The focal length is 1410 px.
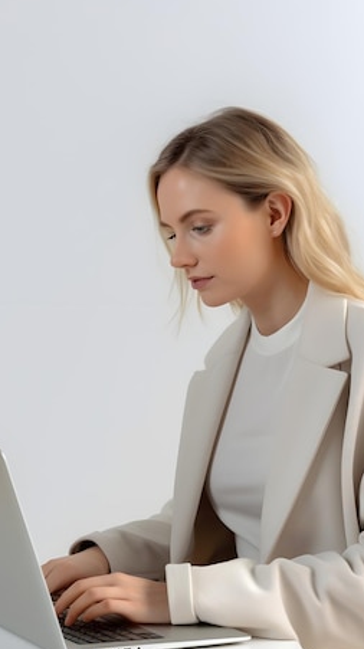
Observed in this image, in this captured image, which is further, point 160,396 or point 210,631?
point 160,396

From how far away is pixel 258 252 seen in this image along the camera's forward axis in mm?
2081

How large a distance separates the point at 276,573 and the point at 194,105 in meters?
2.35

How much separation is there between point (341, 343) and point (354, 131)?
2002 mm

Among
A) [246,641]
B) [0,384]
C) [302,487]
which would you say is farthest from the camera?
[0,384]

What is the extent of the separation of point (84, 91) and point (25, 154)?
235mm

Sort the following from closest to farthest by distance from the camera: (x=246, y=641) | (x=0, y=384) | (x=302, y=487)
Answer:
1. (x=246, y=641)
2. (x=302, y=487)
3. (x=0, y=384)

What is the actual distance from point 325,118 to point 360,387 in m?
2.10

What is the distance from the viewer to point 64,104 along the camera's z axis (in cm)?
383

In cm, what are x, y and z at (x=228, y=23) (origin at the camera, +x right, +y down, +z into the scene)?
(12, -81, 383)

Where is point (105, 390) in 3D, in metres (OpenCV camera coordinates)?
(-0.21, 0.18, 3.84)

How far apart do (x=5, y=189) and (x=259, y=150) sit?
6.03 ft

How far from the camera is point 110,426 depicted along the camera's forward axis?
3843 millimetres

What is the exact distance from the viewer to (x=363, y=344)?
1884 millimetres

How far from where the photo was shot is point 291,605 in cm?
166

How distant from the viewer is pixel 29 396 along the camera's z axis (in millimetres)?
3822

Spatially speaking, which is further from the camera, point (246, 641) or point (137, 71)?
point (137, 71)

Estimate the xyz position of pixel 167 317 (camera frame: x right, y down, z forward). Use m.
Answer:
(-0.04, -0.02, 3.85)

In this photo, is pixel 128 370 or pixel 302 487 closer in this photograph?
pixel 302 487

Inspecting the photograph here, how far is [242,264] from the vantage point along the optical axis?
2.06 m

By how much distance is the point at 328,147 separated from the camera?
151 inches

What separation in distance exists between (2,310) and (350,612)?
7.47ft

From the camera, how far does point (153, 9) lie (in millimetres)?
3827
